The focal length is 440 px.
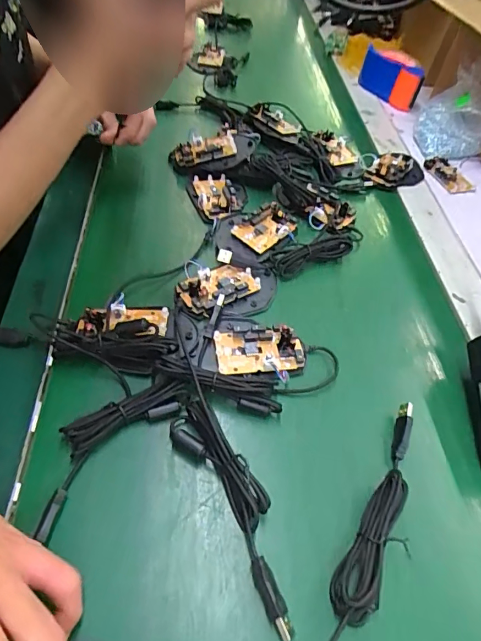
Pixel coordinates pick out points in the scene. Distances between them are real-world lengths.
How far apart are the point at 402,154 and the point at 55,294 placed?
1.822 ft

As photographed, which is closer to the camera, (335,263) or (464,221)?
(335,263)

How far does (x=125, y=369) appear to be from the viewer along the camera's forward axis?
38.1 centimetres

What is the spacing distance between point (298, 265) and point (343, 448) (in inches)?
8.56

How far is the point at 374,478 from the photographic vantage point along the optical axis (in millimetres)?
344

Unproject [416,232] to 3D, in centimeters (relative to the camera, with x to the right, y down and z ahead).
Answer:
(22.5, -11.3, 56.1)

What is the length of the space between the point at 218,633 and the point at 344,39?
4.011 feet

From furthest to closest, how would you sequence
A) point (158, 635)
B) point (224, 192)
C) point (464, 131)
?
1. point (464, 131)
2. point (224, 192)
3. point (158, 635)

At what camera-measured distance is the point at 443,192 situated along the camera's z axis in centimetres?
63.6

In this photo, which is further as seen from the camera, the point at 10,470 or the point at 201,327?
the point at 201,327

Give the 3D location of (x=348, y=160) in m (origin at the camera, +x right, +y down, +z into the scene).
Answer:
(0.164, -0.244, 0.666)

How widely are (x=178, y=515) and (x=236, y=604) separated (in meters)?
0.07

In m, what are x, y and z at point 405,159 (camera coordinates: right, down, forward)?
(0.254, -0.248, 0.672)

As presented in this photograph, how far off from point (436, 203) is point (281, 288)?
30.4 centimetres

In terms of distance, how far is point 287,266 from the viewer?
0.49 m

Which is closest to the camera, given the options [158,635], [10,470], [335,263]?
[158,635]

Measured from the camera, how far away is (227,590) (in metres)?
0.29

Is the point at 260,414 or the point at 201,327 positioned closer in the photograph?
the point at 260,414

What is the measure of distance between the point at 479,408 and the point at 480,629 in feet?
0.54

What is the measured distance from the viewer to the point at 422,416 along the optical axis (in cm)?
37.8

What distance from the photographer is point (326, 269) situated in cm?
50.7

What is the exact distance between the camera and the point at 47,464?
13.00 inches

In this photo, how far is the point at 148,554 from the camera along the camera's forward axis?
29.3 centimetres
